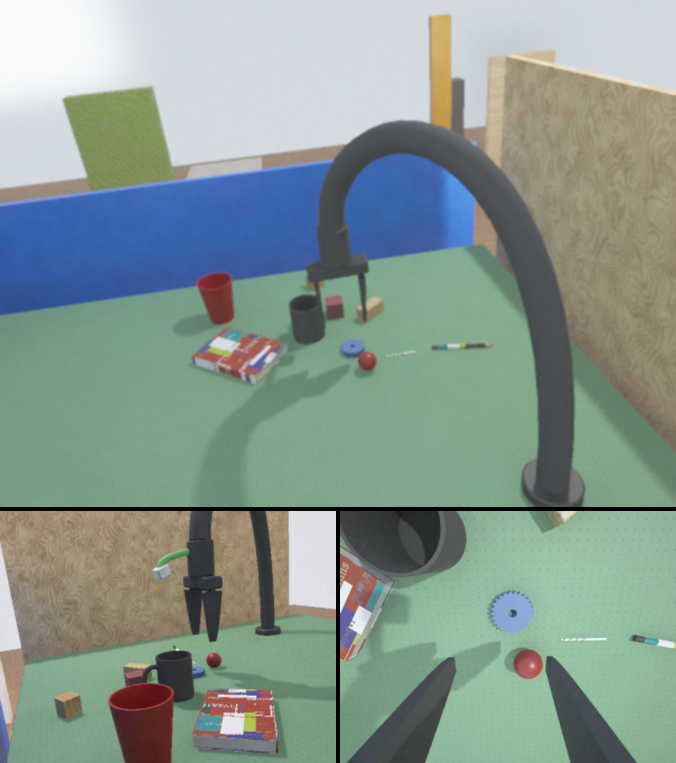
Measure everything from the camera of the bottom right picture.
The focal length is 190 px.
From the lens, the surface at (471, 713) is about thirty-one centimetres away.
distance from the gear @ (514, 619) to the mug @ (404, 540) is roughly fifteen centimetres
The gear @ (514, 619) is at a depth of twenty-four centimetres.
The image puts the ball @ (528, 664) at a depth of twenty-four centimetres.
